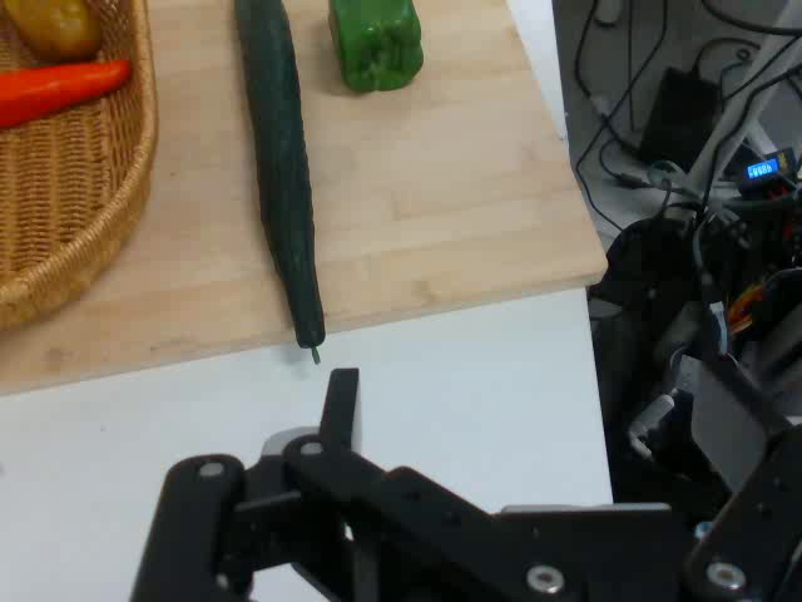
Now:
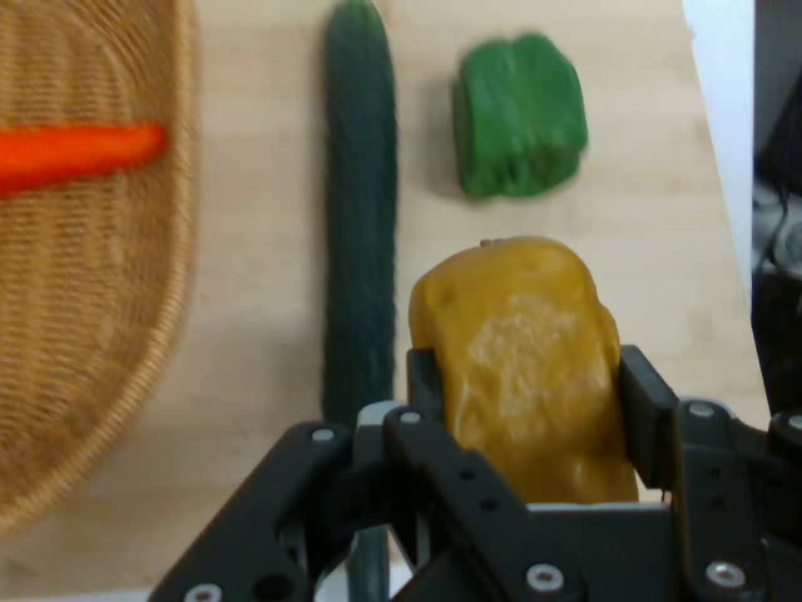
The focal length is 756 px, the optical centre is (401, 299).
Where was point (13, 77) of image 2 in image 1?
[22, 52]
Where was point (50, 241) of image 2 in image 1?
[60, 148]
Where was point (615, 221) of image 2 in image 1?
[459, 95]
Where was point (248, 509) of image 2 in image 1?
on the gripper
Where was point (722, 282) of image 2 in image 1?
[539, 123]
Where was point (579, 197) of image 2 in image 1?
[432, 84]
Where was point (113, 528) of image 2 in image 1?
[123, 318]
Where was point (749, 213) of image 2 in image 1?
[557, 84]
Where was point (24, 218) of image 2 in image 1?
[40, 137]
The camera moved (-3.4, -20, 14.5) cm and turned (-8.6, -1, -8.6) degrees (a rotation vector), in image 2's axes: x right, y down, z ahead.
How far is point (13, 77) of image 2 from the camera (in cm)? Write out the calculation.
Same point in image 1: (22, 52)
Lens distortion: small
Without the rotation = (22, 52) rotated by (8.6, 1, 8.6) degrees = (65, -136)
Disparity in y = -136 − 77 = -213 px
Pixels from centre = -136 − 299 = -435 px
Depth = (focal length × move down − pixels from centre × move ahead) / disparity = (756 × (-20) − (-435) × 14.5) / (-213) = (-15120 − (-6307.5)) / (-213) = -8812.5 / (-213) = 41.4 cm
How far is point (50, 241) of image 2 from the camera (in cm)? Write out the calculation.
Same point in image 1: (60, 148)
Lens distortion: small
Without the rotation = (60, 148) rotated by (8.6, 1, 8.6) degrees = (96, -24)
Disparity in y = -24 − 241 = -265 px
Pixels from centre = -24 − 299 = -323 px
Depth = (focal length × move down − pixels from centre × move ahead) / disparity = (756 × (-20) − (-323) × 14.5) / (-265) = (-15120 − (-4683.5)) / (-265) = -10436.5 / (-265) = 39.4 cm
